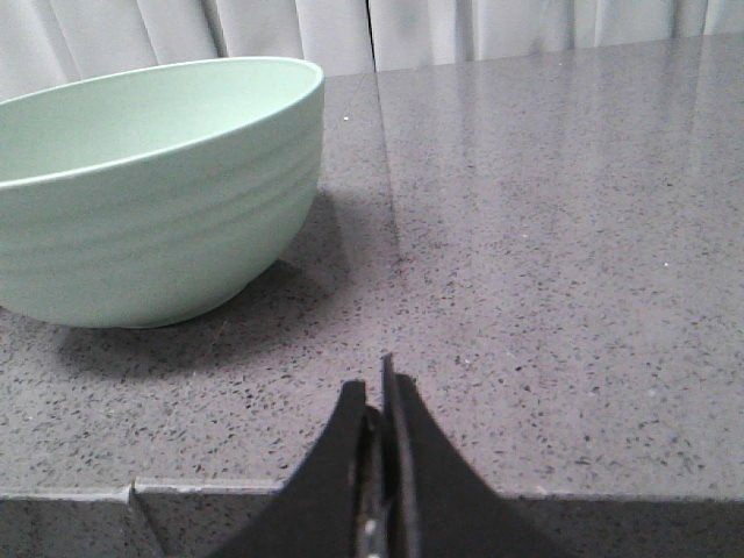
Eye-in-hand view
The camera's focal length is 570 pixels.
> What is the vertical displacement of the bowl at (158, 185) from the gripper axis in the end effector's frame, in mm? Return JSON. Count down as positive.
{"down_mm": -27}
